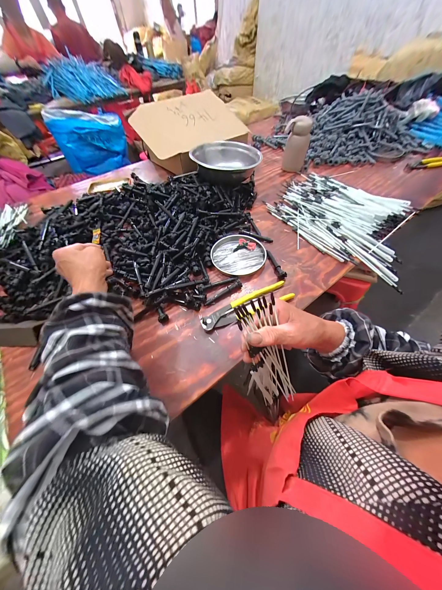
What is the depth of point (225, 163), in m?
0.567
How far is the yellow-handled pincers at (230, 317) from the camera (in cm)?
39.2
